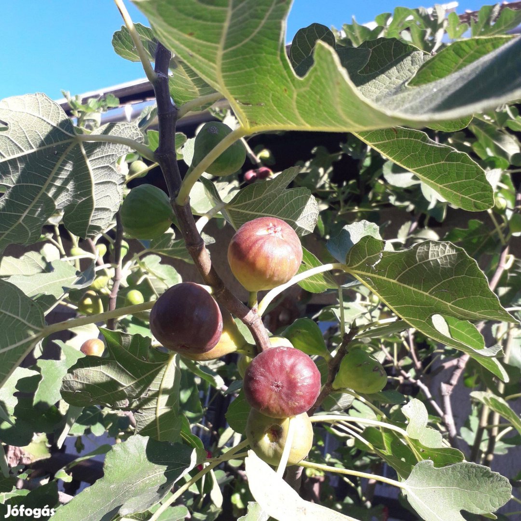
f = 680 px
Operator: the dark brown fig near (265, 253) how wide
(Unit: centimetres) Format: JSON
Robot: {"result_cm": 4.4}
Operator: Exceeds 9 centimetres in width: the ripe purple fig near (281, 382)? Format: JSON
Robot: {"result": false}
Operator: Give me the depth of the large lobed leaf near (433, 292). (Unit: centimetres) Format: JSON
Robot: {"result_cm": 41.9}
